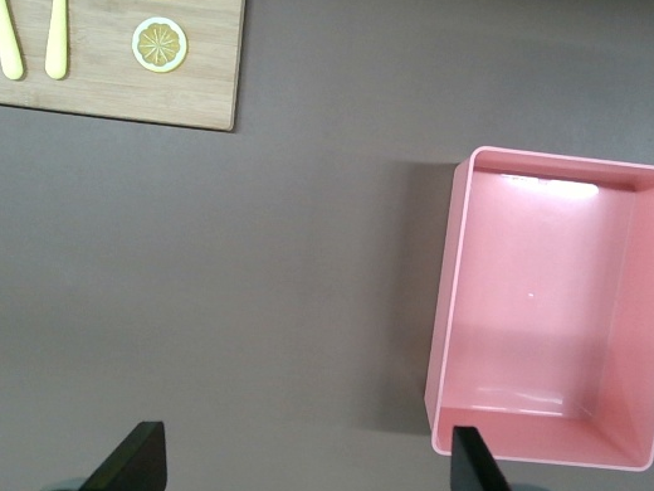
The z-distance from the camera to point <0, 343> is 60.5 cm.
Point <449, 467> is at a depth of 61.0 cm.
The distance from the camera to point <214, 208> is 58.2 cm.
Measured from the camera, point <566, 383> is 59.3 cm away.
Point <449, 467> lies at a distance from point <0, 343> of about 58.2 cm.
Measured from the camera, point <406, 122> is 56.6 cm away.
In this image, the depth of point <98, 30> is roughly 54.9 cm.
